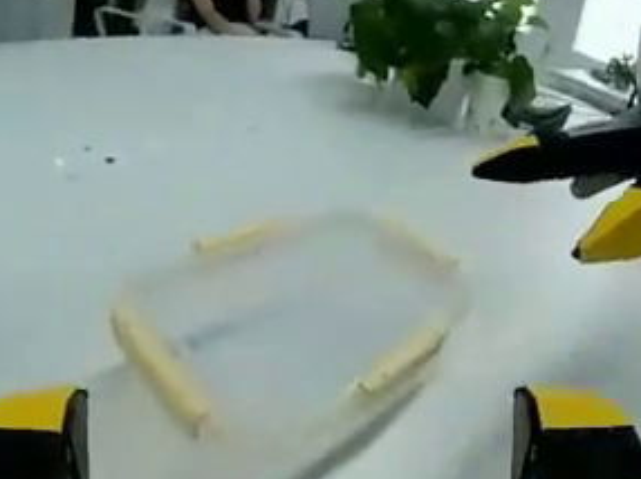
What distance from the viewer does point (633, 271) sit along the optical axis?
1.535 feet

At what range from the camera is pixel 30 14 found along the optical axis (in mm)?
783

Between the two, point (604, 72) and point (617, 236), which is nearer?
point (617, 236)

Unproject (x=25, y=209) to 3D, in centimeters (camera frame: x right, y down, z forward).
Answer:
(-24.0, -1.7, 33.4)

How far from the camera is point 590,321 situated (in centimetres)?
36.9

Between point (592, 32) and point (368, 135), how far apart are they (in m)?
5.404

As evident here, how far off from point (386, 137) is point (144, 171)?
1.196ft

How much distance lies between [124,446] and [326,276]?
199mm

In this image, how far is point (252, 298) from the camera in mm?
316

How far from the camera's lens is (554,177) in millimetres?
284

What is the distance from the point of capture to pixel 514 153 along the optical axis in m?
0.287

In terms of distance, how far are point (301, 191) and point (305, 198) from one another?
0.64 inches

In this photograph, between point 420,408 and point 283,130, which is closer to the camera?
point 420,408

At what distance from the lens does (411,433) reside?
245 millimetres

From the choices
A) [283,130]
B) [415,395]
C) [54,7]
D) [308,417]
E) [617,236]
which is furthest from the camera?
[54,7]

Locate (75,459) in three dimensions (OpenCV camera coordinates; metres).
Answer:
(-0.050, 0.048, 0.082)

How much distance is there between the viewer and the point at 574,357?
32.3 centimetres

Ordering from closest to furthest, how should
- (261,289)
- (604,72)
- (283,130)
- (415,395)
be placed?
(415,395) → (261,289) → (283,130) → (604,72)

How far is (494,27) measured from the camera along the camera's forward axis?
0.684 metres

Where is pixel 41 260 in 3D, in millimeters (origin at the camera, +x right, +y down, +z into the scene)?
(-193, 21, 290)

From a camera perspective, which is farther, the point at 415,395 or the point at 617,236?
the point at 415,395

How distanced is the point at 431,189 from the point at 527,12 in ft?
1.405

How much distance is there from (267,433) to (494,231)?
34.5 cm
